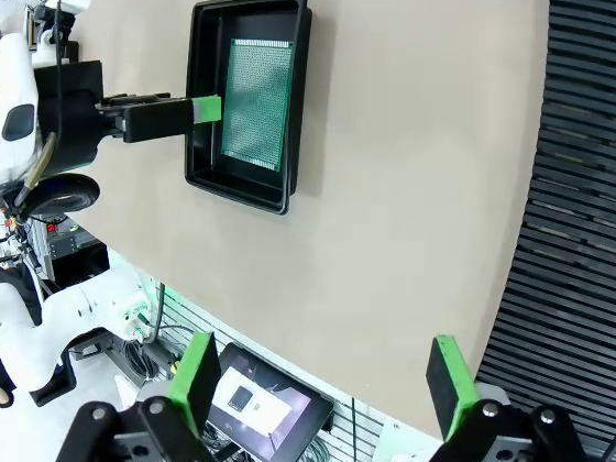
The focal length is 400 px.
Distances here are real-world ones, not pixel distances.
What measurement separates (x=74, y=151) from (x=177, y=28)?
0.225m

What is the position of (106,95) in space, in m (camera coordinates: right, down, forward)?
(-0.319, -0.214, 0.539)

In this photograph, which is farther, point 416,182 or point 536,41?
point 416,182

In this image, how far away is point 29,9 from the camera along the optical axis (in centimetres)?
114.0

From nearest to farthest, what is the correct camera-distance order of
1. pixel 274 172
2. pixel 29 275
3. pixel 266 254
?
pixel 274 172 < pixel 266 254 < pixel 29 275

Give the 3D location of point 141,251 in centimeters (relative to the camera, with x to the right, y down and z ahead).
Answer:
(-26.1, 3.2, 57.9)

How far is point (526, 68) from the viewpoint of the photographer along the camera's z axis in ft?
0.706

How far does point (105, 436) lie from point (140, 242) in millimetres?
535

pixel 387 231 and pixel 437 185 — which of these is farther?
pixel 387 231

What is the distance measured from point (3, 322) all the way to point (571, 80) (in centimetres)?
96.0

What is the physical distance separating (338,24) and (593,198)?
0.753 feet

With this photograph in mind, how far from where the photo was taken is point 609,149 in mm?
180

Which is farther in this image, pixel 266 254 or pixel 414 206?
pixel 266 254

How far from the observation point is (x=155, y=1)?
0.413m

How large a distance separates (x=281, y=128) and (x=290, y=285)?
157mm

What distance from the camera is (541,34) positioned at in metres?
0.201

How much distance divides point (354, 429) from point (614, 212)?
1.682 ft

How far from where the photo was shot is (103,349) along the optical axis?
3288 millimetres

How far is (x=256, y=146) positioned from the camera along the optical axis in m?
0.374

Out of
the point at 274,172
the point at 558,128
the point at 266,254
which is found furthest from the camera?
the point at 266,254

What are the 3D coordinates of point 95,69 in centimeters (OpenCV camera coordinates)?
(-17.3, -13.0, 26.7)

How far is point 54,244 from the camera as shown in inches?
67.18

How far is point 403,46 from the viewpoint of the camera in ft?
0.861
